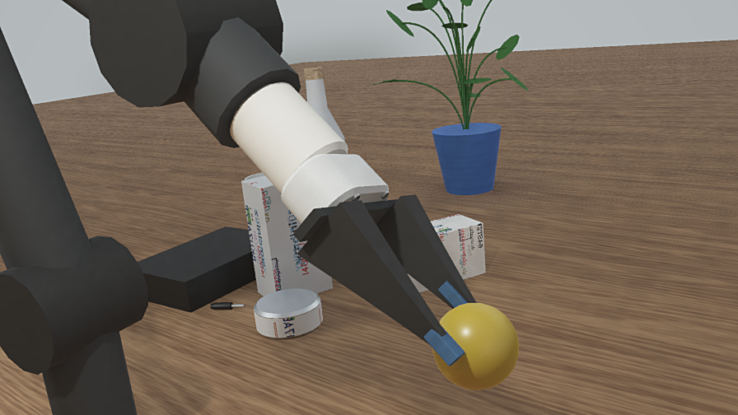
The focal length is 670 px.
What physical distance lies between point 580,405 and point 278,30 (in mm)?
444

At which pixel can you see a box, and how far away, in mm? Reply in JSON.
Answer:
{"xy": [200, 269], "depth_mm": 958}

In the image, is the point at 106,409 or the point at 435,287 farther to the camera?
the point at 106,409

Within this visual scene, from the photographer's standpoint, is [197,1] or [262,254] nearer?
[197,1]

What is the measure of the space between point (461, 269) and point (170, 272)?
1.365ft

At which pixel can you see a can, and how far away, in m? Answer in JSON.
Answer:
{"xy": [288, 314], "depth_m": 0.812}

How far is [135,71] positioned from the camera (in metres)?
0.38

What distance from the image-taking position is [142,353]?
822 millimetres

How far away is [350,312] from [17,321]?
1.534 ft

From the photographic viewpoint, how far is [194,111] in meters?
0.39

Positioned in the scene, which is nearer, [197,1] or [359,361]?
[197,1]

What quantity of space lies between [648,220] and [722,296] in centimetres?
31.3

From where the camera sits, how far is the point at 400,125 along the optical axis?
2350mm

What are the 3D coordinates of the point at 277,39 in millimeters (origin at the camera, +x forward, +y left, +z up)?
(420, 58, 106)

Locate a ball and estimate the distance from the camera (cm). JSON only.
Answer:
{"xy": [479, 346], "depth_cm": 31.5}

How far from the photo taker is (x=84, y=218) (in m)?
1.50

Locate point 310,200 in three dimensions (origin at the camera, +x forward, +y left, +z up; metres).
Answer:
(0.338, 0.030, 0.004)

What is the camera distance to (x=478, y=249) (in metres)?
0.95

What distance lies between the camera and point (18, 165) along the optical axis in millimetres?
474

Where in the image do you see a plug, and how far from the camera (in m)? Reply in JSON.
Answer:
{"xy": [224, 305], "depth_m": 0.922}

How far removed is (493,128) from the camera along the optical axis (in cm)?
137.2
